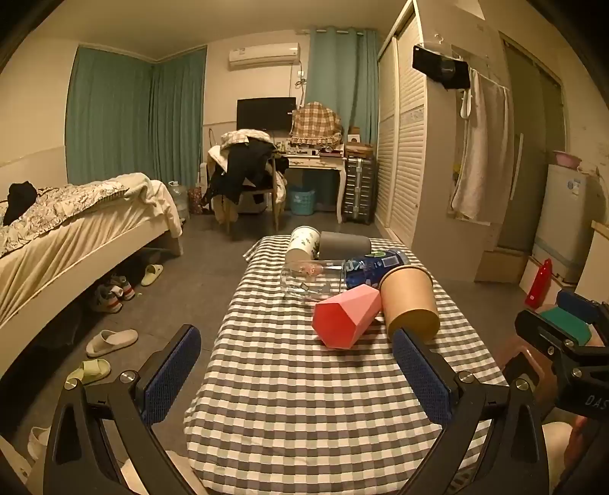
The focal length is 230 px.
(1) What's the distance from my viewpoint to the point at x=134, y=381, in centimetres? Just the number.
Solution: 6.1
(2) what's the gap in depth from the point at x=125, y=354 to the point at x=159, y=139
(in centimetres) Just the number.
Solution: 201.6
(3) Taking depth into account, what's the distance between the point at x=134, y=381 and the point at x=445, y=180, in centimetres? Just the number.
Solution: 152.6
